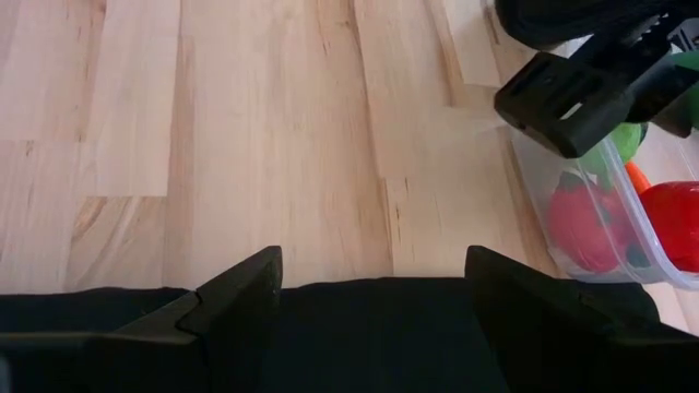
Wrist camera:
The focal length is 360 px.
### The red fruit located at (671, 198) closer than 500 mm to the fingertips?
Yes.

